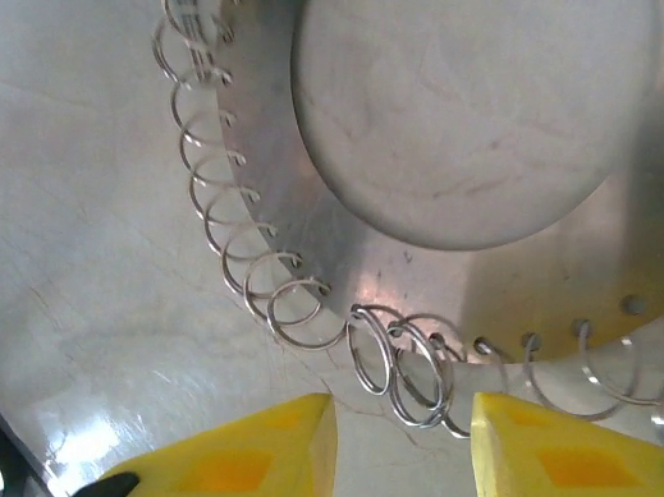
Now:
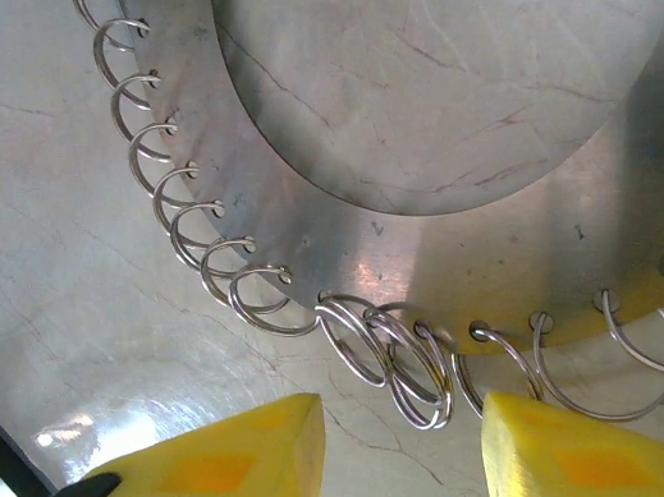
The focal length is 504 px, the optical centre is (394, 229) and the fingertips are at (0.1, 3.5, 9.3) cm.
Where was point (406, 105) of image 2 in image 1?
[416, 126]
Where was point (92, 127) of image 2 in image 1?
[134, 124]
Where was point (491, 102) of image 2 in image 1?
[485, 132]
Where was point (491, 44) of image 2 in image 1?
[488, 86]
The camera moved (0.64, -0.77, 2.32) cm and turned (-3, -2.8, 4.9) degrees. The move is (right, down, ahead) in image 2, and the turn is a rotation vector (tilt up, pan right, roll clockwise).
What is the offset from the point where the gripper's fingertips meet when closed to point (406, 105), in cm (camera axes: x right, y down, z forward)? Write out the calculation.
Match in image 1: (416, 126)
Lens distortion: small
Corrected for the turn = (416, 126) rotated by (3, 2.8, -4.9) degrees = (431, 95)
Disparity in x = 431 − 406 = 25 px
Pixels from centre = 431 − 394 = 37 px
Depth = (focal length × move right − pixels from centre × move ahead) ÷ disparity = (504 × 0.64 − 37 × 2.32) ÷ 25 = (322.56 − 85.84) ÷ 25 = 236.72 ÷ 25 = 9.5 cm
Right of the camera = (x − centre x) × depth ÷ focal length = (406 − 394) × 9.5 ÷ 504 = 0.2 cm
Down from the camera = (y − centre y) × depth ÷ focal length = (105 − 229) × 9.5 ÷ 504 = -2.3 cm
Offset = (right, down, depth) − fingertips = (0.2, -2.3, 9.5) − (0.1, 3.5, 9.3) = (0.1, -5.8, 0.2) cm
If I closed now, would that point be between the fingertips? no
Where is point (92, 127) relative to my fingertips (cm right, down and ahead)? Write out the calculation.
Match in image 1: (134, 124)
Lens distortion: small
Corrected for the turn = (134, 124) rotated by (3, 2.8, -4.9) degrees = (153, 120)
Disparity in x = 153 − 92 = 61 px
Pixels from centre = 153 − 394 = -241 px
Depth = (focal length × move right − pixels from centre × move ahead) ÷ disparity = (504 × 0.64 − (-241) × 2.32) ÷ 61 = (322.56 − (-559.12)) ÷ 61 = 881.68 ÷ 61 = 14.5 cm
Right of the camera = (x − centre x) × depth ÷ focal length = (92 − 394) × 14.5 ÷ 504 = -8.7 cm
Down from the camera = (y − centre y) × depth ÷ focal length = (127 − 229) × 14.5 ÷ 504 = -2.9 cm
Offset = (right, down, depth) − fingertips = (-8.7, -2.9, 14.5) − (0.1, 3.5, 9.3) = (-8.8, -6.4, 5.2) cm
If I closed now, would that point be between the fingertips? no
